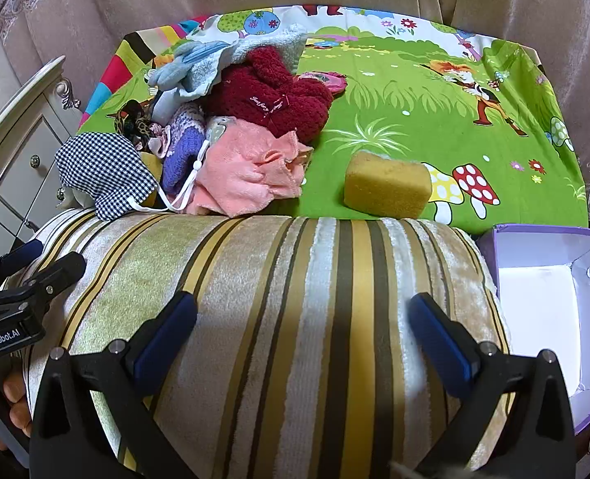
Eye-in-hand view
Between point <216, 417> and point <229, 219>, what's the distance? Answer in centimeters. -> roughly 12.6 cm
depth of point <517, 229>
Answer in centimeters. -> roughly 17.8 cm
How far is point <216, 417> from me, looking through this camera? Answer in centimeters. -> roughly 7.2 cm
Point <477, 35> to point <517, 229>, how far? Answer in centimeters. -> roughly 61.3 cm
